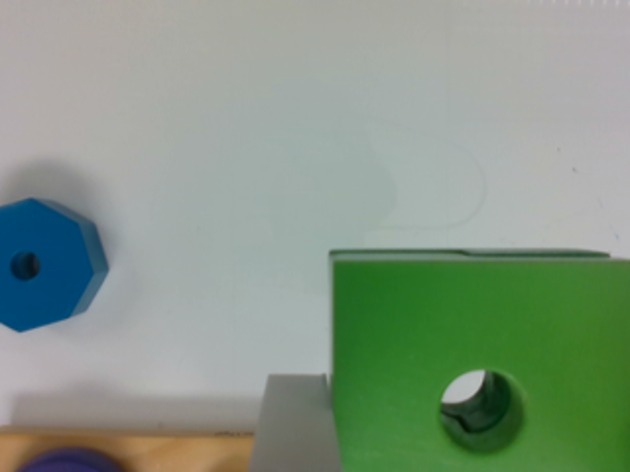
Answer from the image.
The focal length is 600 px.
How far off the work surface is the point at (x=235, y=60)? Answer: 0.000 m
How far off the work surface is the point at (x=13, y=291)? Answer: 0.028 m
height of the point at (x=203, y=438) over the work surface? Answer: 0.022 m
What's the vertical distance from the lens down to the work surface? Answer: 0.368 m
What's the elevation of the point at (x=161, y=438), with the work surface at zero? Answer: 0.023 m
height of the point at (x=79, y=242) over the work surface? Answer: 0.027 m
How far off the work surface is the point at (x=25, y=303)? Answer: 0.027 m
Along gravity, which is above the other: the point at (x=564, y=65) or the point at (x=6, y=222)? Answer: The point at (x=6, y=222)
